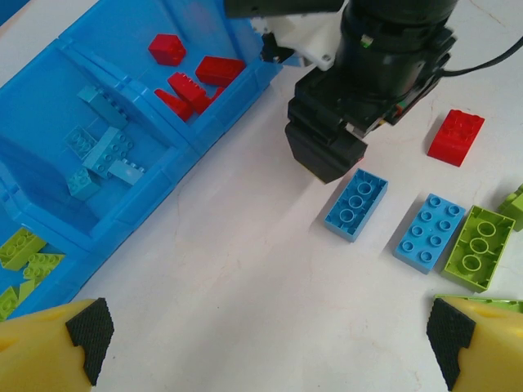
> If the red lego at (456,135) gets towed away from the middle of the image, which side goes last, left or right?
Left.
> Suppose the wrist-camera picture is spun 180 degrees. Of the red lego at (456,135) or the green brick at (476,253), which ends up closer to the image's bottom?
The red lego.
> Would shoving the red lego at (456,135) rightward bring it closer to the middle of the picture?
No.
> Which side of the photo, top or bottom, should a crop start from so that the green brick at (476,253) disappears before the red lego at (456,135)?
Bottom.
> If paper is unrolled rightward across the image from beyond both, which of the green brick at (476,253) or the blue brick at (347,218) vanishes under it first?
The blue brick.
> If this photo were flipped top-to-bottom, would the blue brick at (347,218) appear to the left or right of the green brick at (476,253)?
Left.
